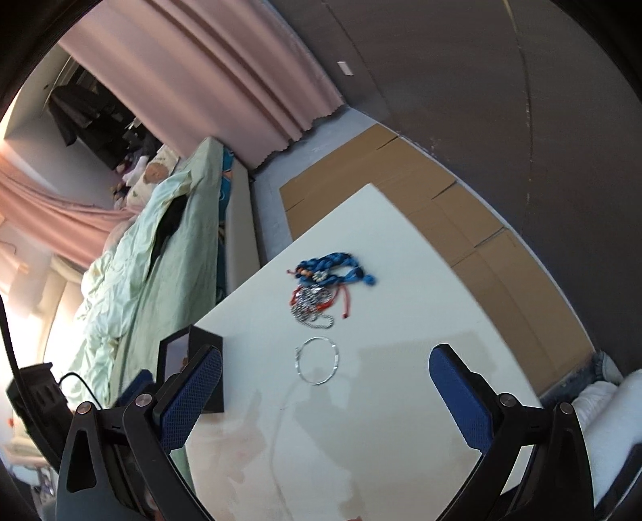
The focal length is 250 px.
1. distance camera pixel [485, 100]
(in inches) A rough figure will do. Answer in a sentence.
Pixel [485, 100] lies at roughly 14 in from the camera.
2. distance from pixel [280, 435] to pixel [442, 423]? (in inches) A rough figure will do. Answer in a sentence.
As the crow flies, pixel [280, 435] to pixel [442, 423] is 7 in.
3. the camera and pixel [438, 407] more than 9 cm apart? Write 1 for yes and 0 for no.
1
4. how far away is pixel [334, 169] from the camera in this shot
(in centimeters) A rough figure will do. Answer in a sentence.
Pixel [334, 169] is at a depth of 117 cm.
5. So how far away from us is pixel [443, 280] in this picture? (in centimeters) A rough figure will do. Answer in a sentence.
The depth of pixel [443, 280] is 20 cm.
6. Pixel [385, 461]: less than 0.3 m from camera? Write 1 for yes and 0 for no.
1
